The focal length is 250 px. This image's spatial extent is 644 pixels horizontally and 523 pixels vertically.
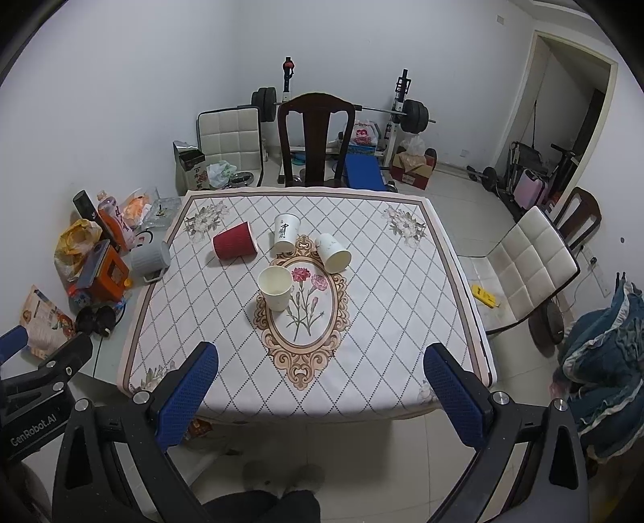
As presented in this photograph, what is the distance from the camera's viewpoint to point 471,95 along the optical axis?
1734 mm

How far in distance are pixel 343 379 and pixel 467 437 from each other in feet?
1.425

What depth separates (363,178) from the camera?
179.0cm

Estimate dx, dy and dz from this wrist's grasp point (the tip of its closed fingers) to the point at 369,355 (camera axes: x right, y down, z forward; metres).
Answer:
(0.105, 0.140, 0.377)

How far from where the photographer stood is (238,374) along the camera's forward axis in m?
0.462

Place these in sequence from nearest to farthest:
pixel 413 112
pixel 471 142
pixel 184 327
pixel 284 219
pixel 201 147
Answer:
pixel 184 327, pixel 284 219, pixel 201 147, pixel 413 112, pixel 471 142

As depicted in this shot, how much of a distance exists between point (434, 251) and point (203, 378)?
733 millimetres

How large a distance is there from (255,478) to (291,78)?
9.357ft

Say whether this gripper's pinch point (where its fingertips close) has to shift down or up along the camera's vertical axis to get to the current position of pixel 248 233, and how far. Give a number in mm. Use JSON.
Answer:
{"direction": "up", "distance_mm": 133}

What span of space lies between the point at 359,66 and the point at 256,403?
249.9 cm

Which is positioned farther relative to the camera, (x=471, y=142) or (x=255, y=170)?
(x=471, y=142)

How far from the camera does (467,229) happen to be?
6.243ft

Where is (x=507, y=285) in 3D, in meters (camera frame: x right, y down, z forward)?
(0.904, 0.058, 0.947)

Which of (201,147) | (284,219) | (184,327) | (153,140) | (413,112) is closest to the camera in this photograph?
(184,327)

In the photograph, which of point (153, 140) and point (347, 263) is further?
point (153, 140)

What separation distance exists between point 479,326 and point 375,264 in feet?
1.115

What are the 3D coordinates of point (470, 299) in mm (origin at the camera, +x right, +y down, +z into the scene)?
(423, 72, 602)

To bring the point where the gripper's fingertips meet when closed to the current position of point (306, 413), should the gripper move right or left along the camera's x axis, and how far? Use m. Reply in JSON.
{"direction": "left", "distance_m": 0.026}

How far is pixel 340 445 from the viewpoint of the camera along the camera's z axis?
94.7 cm

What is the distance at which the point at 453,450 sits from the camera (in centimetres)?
89.8

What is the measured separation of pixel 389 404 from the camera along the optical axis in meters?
0.443

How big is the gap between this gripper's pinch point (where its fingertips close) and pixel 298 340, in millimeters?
406

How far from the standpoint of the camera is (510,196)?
7.282 feet

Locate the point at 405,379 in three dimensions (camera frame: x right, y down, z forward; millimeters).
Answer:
(184, 226, 475)

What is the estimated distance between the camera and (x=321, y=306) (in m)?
0.570

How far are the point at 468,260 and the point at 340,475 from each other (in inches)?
47.57

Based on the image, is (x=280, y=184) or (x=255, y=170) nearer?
(x=255, y=170)
